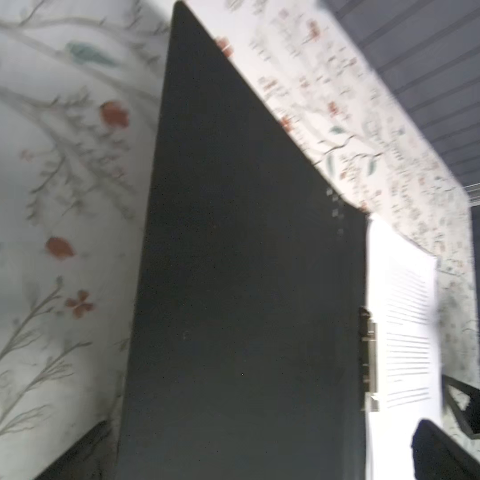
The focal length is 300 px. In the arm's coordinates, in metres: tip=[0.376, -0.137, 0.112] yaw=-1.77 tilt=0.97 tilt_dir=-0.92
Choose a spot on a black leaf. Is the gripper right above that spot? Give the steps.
Black leaf: pixel (242, 323)
Going straight down, the gripper lands at: (171, 408)
Gap right in the picture ≈ 0.049 m
Gap up in the picture ≈ 0.036 m
Picture right, in the arm's axes = (cos(yaw), sin(yaw)) = (cos(-1.77), sin(-1.77)) = (-0.198, -0.980)
Picture up, in the arm's axes = (-sin(yaw), cos(yaw)) = (0.980, -0.198)
Move = gap right · picture right + gap up · picture up = 0.049 · (-0.198, -0.980) + 0.036 · (0.980, -0.198) = (0.026, -0.055) m
Target = tip + move = (0.376, -0.137) + (0.026, -0.055) = (0.402, -0.192) m
Distance to move = √(0.026² + (-0.055)²) = 0.061 m
Lined up (within 0.02 m)? 0.061 ≥ 0.02, so no
